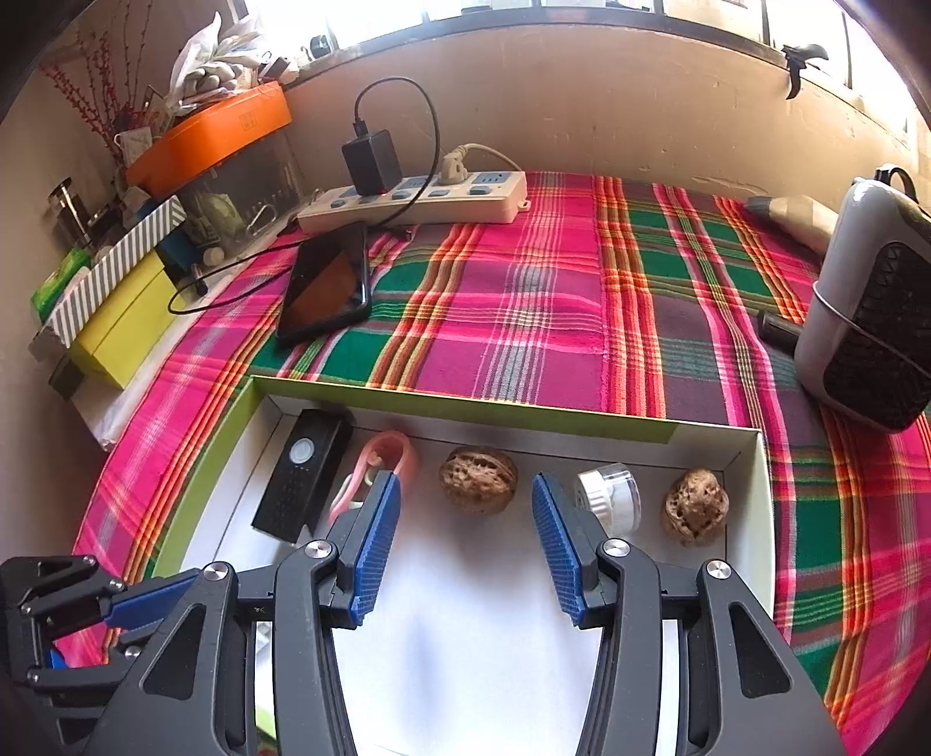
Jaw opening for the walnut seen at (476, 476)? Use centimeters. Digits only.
2.9

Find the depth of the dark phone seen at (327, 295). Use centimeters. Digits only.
24.7

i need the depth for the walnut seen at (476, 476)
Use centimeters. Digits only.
12.7

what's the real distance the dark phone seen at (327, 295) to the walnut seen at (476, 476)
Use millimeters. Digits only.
190

